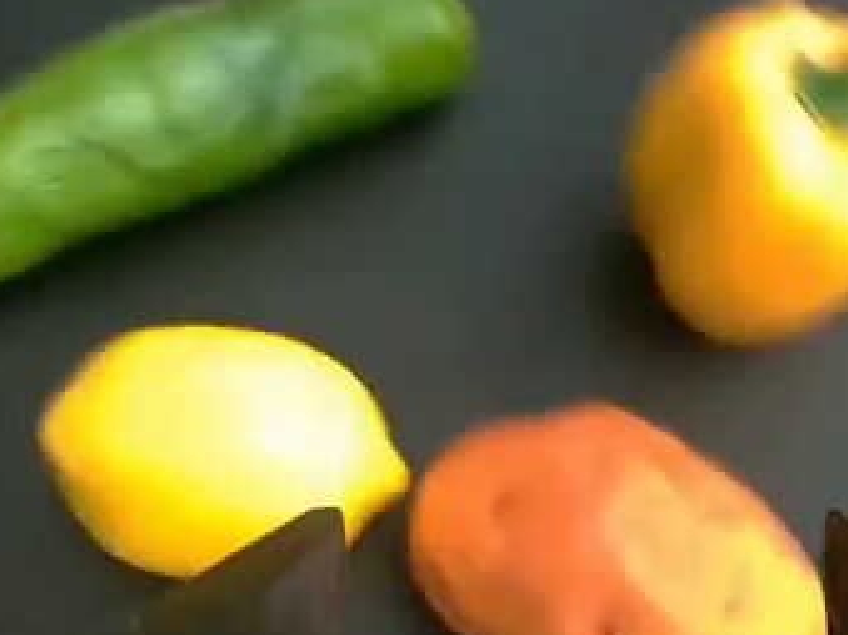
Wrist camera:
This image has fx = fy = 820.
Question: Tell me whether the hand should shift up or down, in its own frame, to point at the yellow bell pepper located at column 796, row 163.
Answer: up

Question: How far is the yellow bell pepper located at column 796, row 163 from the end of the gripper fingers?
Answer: 109 mm

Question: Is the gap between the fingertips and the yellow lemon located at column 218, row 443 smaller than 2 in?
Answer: nope

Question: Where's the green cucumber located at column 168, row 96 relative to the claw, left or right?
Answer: left

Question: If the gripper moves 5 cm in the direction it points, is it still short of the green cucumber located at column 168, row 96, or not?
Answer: yep

